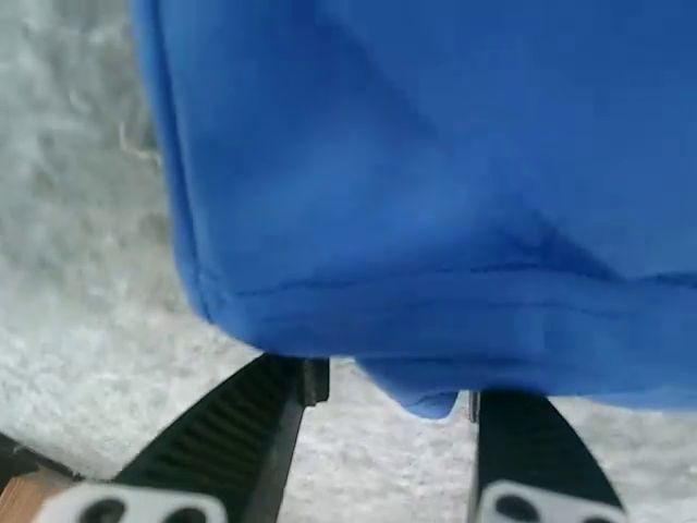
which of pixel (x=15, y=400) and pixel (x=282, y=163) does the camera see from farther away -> pixel (x=15, y=400)
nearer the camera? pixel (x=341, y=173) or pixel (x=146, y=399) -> pixel (x=341, y=173)
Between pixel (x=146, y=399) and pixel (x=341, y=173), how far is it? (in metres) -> 0.112 m
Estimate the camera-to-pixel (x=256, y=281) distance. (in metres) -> 0.095 m
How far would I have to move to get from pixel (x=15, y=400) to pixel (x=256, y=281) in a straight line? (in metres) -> 0.132 m
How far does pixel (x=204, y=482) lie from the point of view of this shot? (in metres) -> 0.080 m
